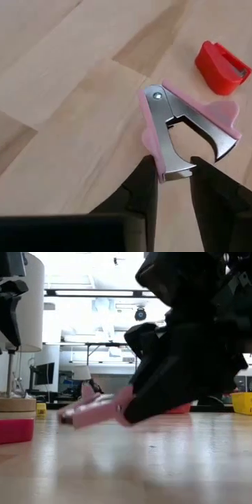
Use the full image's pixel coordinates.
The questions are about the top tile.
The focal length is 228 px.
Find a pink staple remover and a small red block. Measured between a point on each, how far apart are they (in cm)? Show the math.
Pink staple remover: pixel (160, 124), depth ≈ 10.7 cm
Small red block: pixel (224, 68), depth ≈ 15.4 cm
Difference in the image plane ≈ 5.9 cm
Depth difference = 15.4 − 10.7 = 4.7 cm
Total distance = √(difference in the image plane² + depth difference²) = √(5.9² + 4.7²) = 7.5 cm
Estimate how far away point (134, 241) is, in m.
0.045
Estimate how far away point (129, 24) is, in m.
0.181
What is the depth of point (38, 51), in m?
0.155
